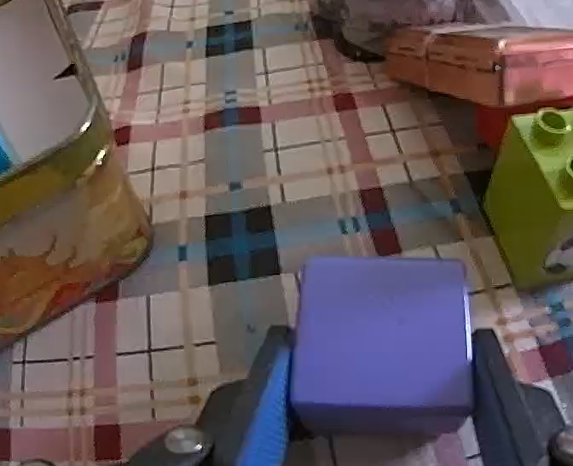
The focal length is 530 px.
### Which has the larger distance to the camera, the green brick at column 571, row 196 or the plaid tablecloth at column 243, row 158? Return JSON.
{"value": "plaid tablecloth"}

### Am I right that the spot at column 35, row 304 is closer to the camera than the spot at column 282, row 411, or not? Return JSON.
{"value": false}

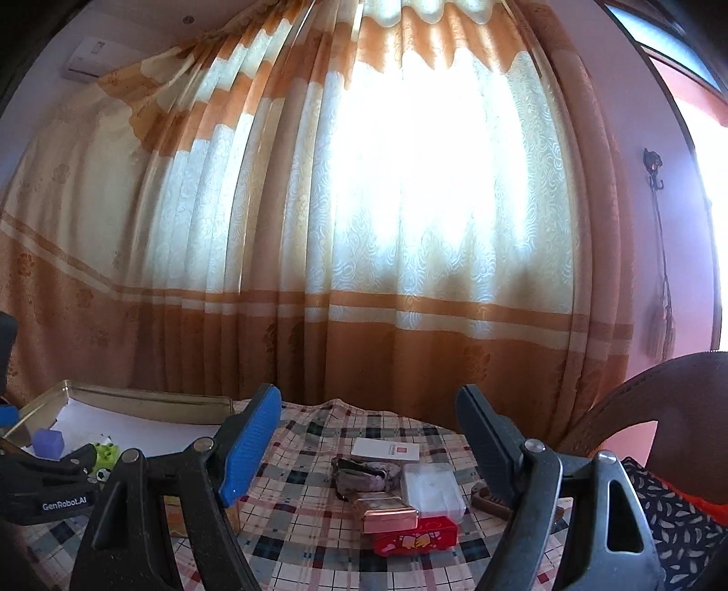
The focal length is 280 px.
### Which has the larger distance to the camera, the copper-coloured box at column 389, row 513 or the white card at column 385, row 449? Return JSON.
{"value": "white card"}

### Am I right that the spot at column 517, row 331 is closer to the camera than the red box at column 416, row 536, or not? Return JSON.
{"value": false}

